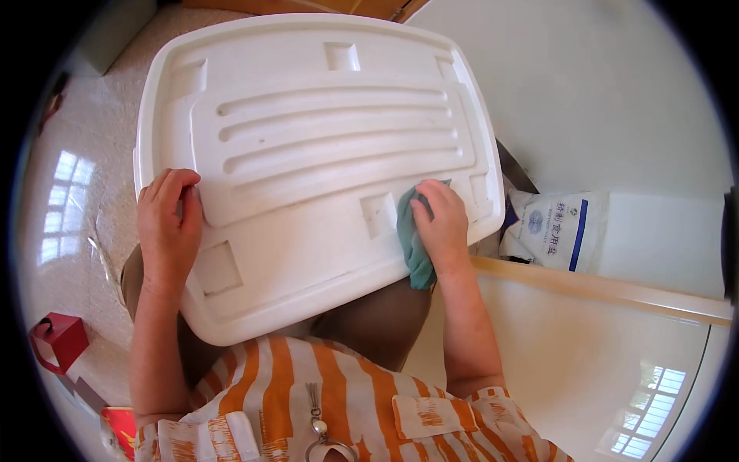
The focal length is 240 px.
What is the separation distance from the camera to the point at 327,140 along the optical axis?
0.28m

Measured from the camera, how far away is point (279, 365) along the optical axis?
0.21m

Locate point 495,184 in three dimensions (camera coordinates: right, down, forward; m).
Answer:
(0.231, -0.124, 0.426)

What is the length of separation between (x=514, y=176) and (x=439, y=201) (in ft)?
3.09

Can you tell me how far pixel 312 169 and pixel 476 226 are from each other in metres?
0.30

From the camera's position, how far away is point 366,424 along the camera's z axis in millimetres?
147

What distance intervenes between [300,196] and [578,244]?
40.74 inches

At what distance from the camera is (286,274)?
0.878ft

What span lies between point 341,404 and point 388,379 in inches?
2.33

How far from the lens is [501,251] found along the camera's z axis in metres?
1.03

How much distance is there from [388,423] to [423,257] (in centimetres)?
21.0

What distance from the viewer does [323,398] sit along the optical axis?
6.38 inches

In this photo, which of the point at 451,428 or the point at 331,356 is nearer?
the point at 451,428

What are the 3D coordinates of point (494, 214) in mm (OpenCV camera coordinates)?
(231, -65, 438)

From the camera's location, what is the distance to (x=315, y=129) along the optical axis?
0.863 feet

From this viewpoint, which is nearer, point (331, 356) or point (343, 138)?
point (331, 356)

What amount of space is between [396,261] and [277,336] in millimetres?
192

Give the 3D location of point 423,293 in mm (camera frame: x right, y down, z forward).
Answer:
(69, 76, 376)

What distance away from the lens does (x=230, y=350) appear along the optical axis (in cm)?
25.7

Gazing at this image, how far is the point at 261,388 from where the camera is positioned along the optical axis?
15.3 centimetres
